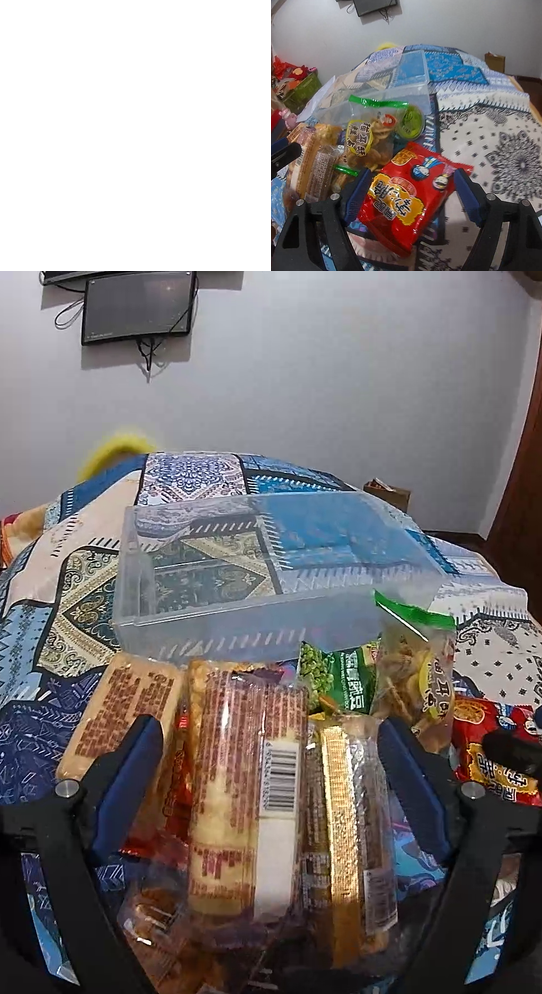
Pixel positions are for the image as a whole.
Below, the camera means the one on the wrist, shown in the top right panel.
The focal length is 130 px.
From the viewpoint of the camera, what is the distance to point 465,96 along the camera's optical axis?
0.733 feet

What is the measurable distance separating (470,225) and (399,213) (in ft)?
0.23

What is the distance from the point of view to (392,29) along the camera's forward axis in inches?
38.79

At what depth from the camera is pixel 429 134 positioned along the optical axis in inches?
8.01

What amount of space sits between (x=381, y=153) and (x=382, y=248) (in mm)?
110

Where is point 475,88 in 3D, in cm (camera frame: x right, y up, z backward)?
(15.0, 10.3, -25.0)

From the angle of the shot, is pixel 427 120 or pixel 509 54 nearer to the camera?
pixel 427 120

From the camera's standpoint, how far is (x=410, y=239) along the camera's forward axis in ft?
0.30

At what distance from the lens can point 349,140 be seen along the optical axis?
0.14m

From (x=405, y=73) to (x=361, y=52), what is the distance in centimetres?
120.7

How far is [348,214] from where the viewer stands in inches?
2.34

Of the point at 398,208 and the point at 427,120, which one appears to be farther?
the point at 427,120

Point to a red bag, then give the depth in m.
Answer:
[409,200], 0.115 m

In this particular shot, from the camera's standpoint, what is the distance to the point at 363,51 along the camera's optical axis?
46.01 inches

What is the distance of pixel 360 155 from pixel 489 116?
198mm

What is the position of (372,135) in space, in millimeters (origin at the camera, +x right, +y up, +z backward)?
(-38, 0, -145)

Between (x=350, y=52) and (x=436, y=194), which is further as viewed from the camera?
(x=350, y=52)

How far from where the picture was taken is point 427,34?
1.00 m
